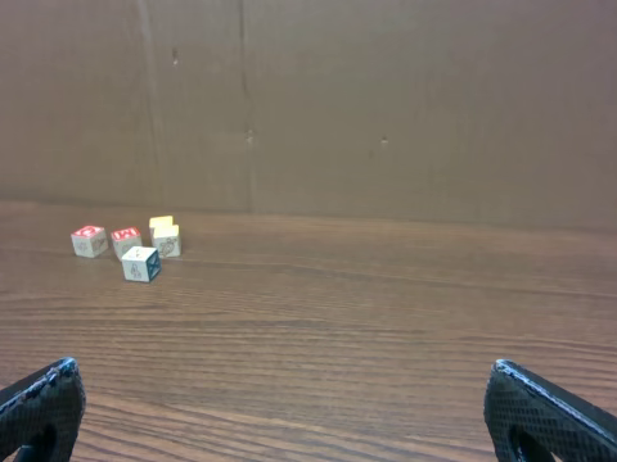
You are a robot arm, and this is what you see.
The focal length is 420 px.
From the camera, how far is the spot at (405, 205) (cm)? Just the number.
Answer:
61.5
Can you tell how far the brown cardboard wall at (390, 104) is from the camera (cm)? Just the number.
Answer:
56.0
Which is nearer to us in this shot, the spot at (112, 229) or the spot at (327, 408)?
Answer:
spot at (327, 408)
